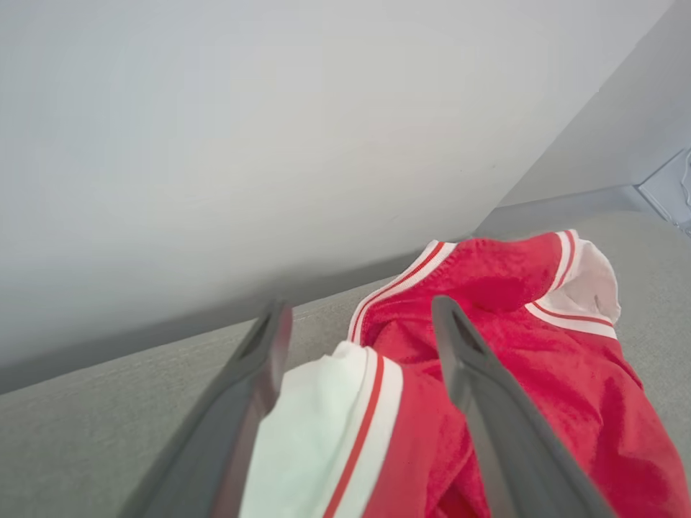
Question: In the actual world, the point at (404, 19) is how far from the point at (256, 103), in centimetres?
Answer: 11.2

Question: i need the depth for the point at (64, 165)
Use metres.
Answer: 0.228

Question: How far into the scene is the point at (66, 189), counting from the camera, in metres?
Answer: 0.242

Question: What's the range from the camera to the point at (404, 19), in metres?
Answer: 0.224

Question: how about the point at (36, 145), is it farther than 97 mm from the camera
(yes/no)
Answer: yes

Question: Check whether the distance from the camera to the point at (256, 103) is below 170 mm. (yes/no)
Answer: no

